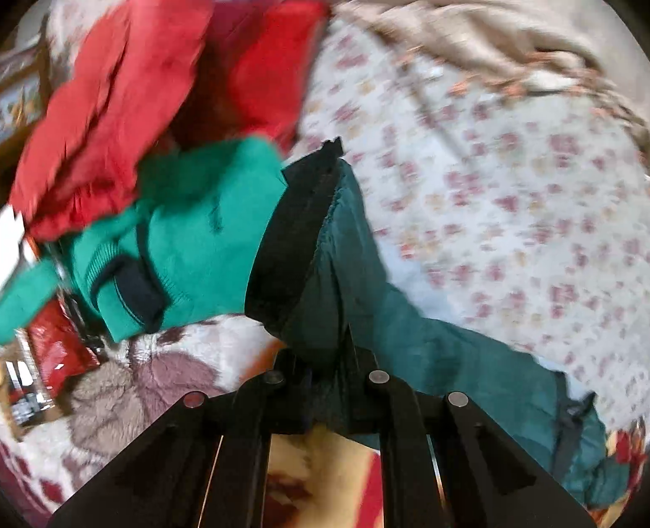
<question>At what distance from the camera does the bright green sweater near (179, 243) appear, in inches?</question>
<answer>7.2 inches</answer>
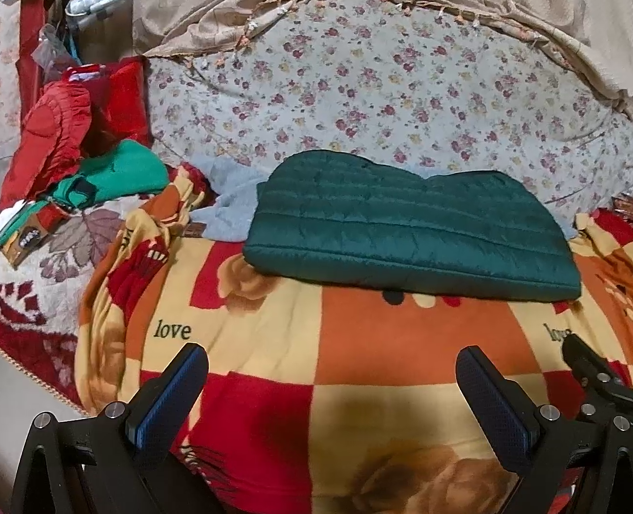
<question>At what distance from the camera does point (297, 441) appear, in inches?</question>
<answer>8.8 inches</answer>
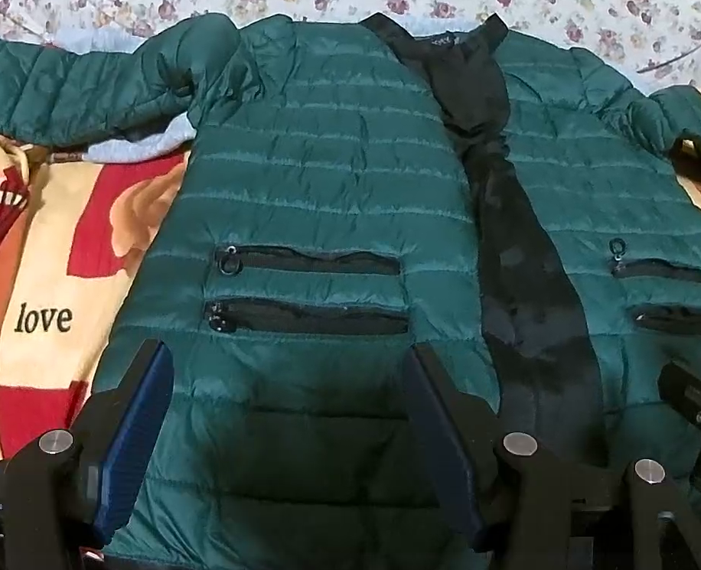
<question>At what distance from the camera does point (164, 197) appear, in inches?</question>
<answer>13.9 inches</answer>
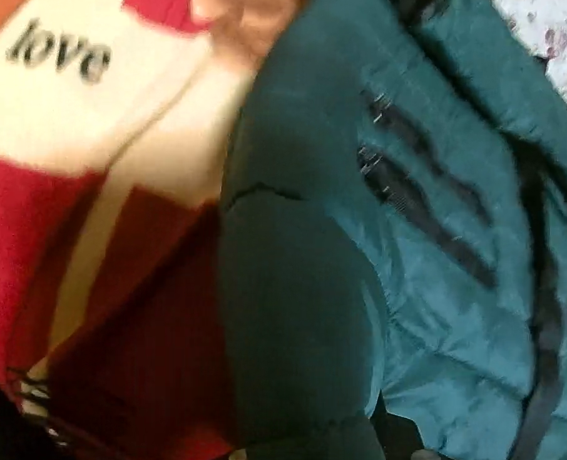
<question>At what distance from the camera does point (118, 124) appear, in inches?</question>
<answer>5.3 inches</answer>
